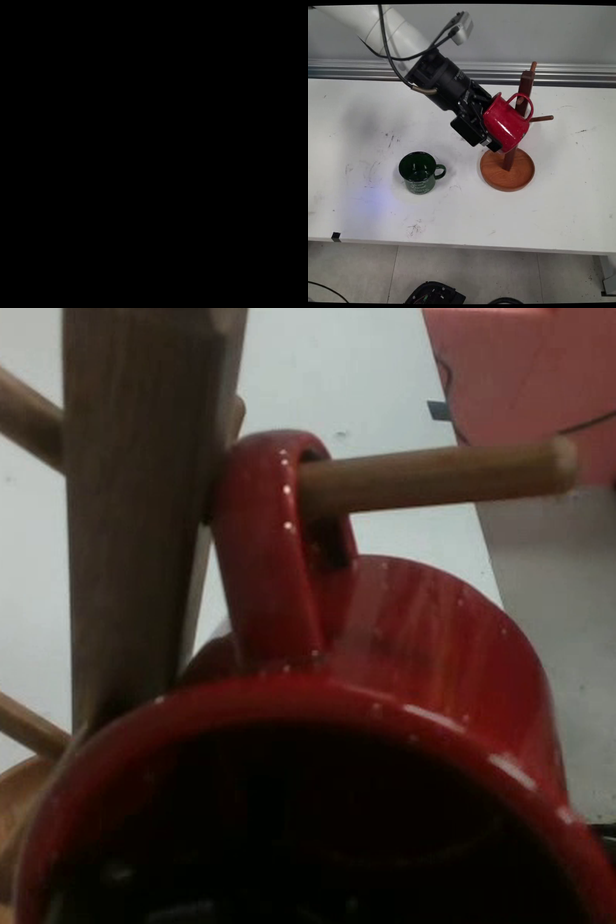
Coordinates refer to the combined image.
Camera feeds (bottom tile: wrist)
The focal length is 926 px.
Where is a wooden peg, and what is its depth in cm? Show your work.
Position in the image: (437, 479)
Edge pixels: (301, 491), (575, 464)
Size in pixels = √((575 − 301)² + (491 − 464)²) = 275 px
True size ≈ 4.3 cm
Depth = focal length × true size / size in pixels = 926 × 4.3 / 275 = 14.5 cm
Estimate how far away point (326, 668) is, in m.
0.14
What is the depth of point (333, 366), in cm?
62.3
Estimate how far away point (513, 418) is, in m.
1.29
